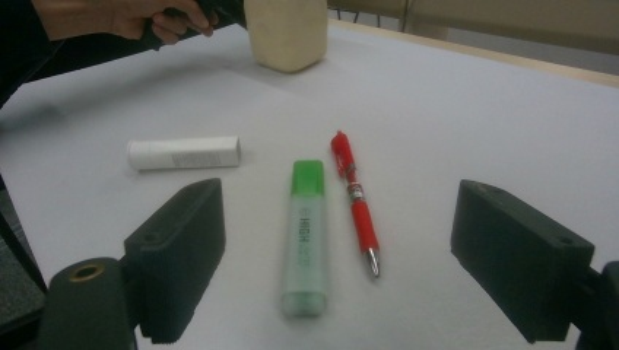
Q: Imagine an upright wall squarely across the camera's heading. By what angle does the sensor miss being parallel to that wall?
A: 41 deg
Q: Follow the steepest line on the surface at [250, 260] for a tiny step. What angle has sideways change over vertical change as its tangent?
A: 90 deg
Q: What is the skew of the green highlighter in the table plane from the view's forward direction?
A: 3 deg
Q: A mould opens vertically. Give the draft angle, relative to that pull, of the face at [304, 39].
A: 1 deg
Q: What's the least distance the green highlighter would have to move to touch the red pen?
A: 1.4 centimeters
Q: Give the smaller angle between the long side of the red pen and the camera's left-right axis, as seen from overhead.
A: 85 deg
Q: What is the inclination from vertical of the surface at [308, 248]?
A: 88 deg
